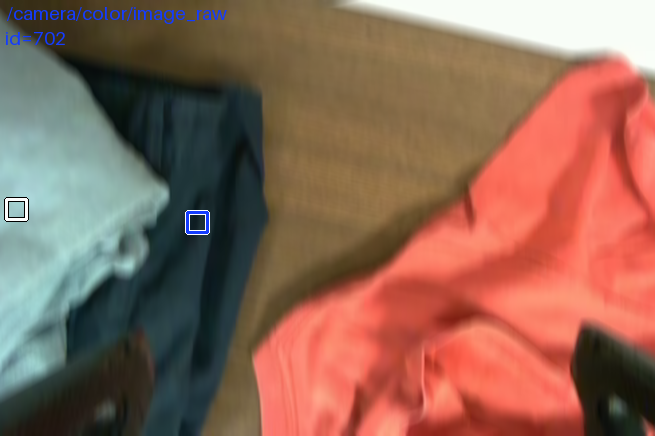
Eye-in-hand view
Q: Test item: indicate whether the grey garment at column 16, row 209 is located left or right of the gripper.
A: left
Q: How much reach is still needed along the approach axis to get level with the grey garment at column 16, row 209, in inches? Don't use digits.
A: four inches
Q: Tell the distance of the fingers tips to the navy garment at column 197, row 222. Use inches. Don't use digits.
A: seven inches
